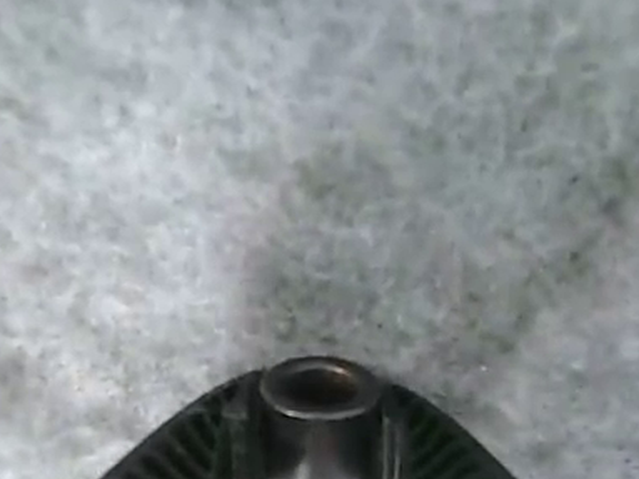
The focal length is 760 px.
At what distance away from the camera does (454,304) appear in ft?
0.39

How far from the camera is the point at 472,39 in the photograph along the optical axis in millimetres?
104

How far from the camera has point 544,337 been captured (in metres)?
0.12

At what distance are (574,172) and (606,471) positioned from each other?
0.06 meters

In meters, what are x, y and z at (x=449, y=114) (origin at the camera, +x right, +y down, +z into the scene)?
(0.019, -0.018, 0.108)

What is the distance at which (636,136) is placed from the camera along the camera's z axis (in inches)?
4.21

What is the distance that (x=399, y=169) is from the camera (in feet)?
0.36

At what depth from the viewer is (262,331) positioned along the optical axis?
0.403 feet

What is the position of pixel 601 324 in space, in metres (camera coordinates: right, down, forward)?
(0.045, 0.013, 0.118)

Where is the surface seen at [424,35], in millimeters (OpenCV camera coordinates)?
(14, -28, 104)

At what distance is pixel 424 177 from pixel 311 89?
0.069 ft

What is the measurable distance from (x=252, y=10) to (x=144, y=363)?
0.06m

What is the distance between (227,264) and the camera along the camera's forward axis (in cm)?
11.9

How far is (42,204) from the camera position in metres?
0.12

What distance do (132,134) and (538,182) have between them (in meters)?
0.06

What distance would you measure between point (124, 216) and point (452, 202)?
0.05 metres

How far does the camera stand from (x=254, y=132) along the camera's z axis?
0.11 metres

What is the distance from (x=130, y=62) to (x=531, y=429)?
0.284 ft
